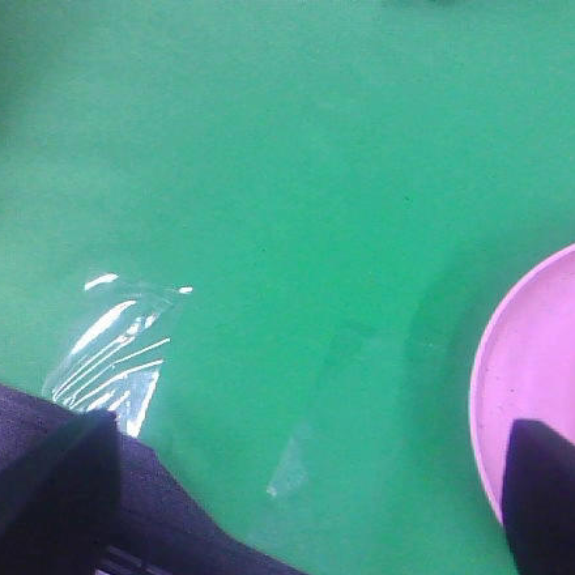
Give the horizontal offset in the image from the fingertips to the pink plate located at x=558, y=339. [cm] I'd say 12.3 centimetres to the right.
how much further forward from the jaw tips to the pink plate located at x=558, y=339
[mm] Around 211 millimetres forward.
